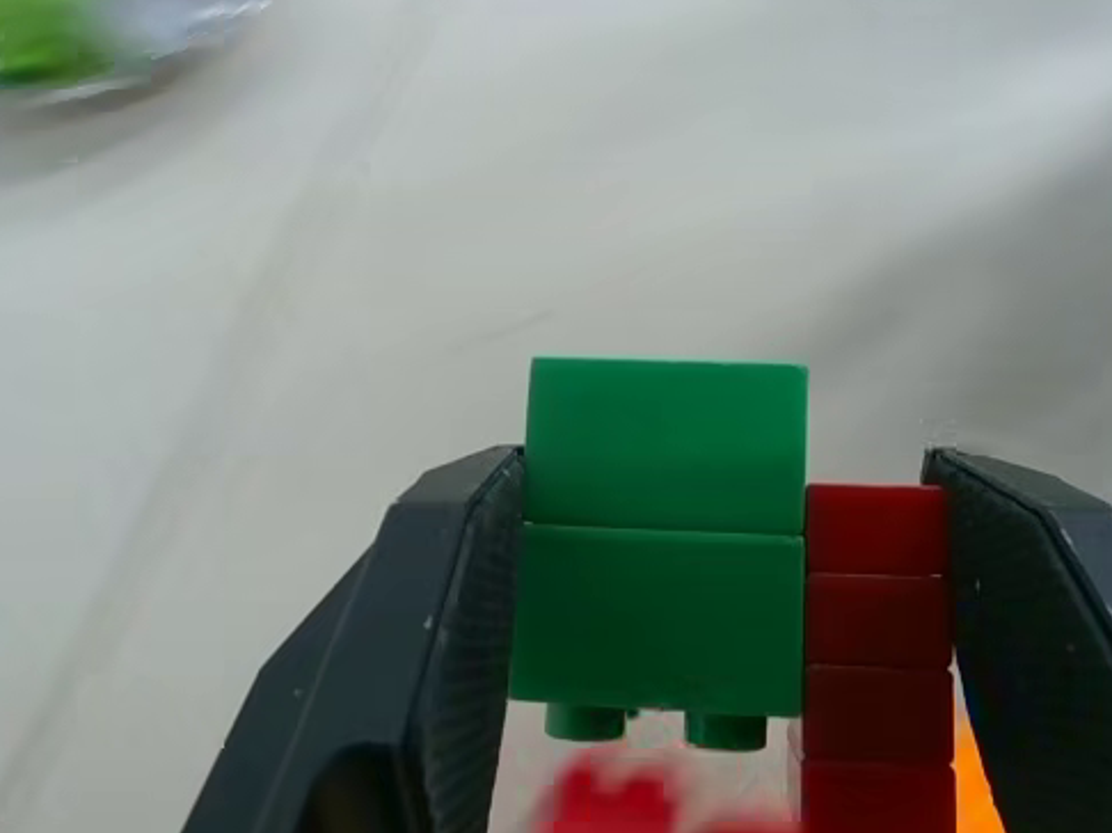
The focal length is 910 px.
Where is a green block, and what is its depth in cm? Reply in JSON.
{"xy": [634, 442], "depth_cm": 10.0}
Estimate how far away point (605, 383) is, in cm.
10.2
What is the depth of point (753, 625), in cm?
9.5
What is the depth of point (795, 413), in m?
0.100
